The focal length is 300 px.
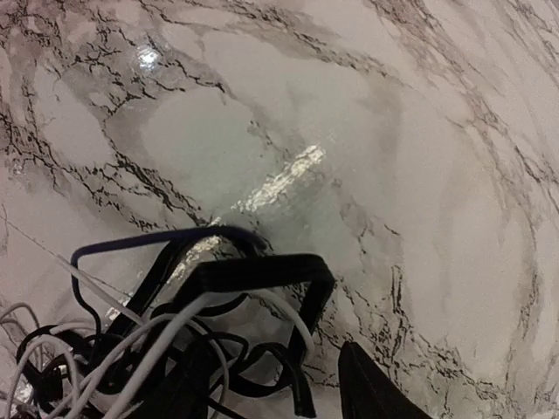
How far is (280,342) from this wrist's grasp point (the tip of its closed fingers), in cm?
2.0

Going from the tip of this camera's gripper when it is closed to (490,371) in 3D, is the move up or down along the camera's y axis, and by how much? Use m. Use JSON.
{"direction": "down", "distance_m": 0.040}

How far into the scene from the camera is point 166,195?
0.113 m

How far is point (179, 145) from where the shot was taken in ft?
0.379

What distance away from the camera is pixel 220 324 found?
0.366 ft

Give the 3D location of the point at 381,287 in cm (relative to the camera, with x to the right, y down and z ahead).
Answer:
(4.6, 3.4, 11.8)

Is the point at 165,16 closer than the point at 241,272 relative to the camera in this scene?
No

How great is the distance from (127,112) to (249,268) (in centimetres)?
8.5

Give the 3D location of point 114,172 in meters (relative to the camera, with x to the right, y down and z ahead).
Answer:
(-0.065, -0.014, 0.112)

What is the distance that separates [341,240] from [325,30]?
9.8cm

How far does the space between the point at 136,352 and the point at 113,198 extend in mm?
61

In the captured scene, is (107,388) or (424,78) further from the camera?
(424,78)

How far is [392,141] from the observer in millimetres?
124

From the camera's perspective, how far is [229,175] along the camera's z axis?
116mm

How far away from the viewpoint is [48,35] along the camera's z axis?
0.113 metres

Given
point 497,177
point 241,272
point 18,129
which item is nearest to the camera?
point 241,272

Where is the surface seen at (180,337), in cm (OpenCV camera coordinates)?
(-3.6, 5.1, 10.8)

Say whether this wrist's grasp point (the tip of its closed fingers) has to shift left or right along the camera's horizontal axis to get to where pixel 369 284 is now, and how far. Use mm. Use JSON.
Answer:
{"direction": "right", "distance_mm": 39}

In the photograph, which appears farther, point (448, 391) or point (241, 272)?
point (448, 391)

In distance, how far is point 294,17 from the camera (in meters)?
0.125

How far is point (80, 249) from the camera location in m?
0.108

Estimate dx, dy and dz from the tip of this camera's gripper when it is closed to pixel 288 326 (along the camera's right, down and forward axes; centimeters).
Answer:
(0.5, -0.5, 2.0)

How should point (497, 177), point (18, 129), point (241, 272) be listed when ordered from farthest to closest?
1. point (497, 177)
2. point (18, 129)
3. point (241, 272)

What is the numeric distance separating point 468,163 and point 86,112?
0.183 meters

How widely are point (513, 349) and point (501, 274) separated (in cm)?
5.1

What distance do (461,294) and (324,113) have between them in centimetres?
10.7

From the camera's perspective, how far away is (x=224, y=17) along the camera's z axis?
4.80 inches
